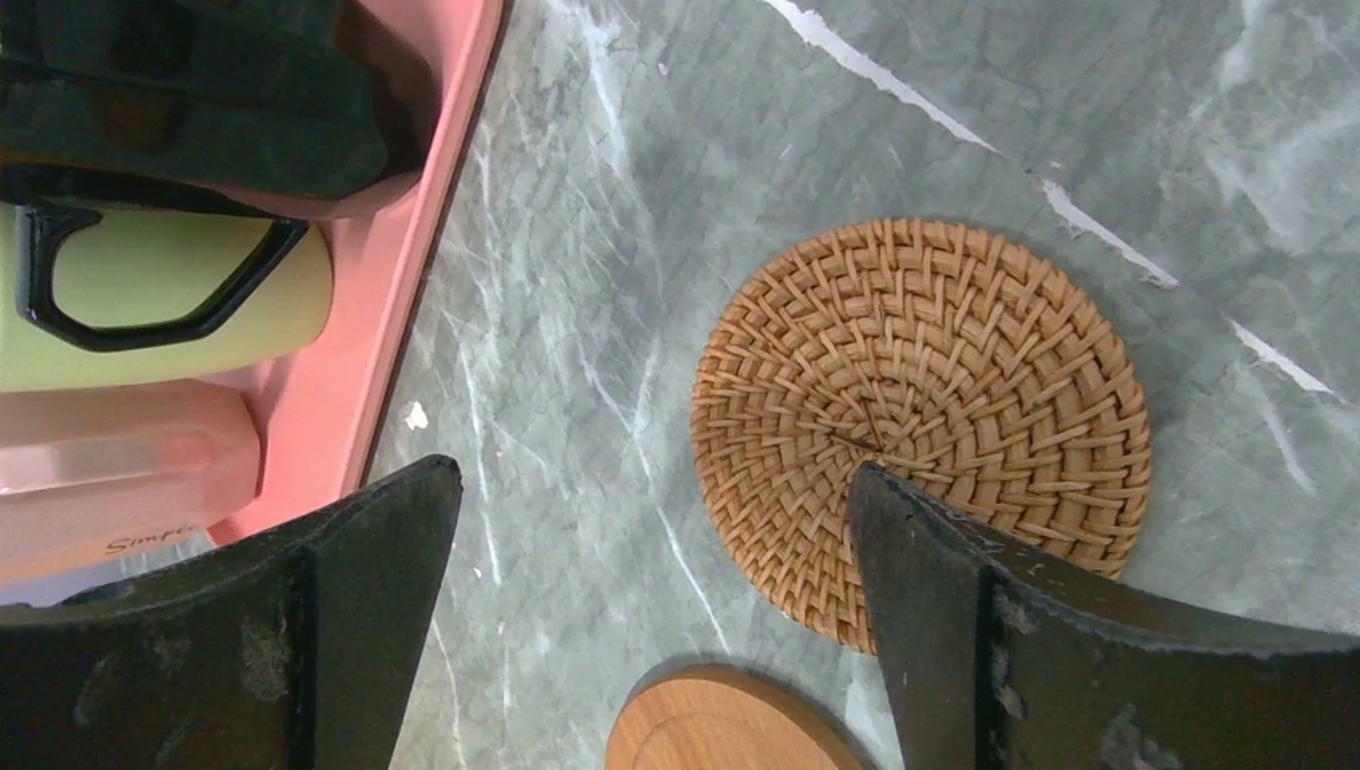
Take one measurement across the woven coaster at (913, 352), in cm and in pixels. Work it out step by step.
True size: about 9.3 cm
Edges: (703, 487), (1126, 357)
Size in the image = sqrt((1126 - 703)^2 + (487 - 357)^2) = 443 px
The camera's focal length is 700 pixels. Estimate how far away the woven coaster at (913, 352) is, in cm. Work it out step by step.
Distance = focal length * true size / size in the image = 700 * 9.3 / 443 = 14.7 cm
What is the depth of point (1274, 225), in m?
0.12
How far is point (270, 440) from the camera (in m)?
0.32
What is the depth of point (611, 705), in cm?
21.2
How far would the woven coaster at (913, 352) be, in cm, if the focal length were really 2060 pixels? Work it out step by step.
Distance = focal length * true size / size in the image = 2060 * 9.3 / 443 = 43.2 cm
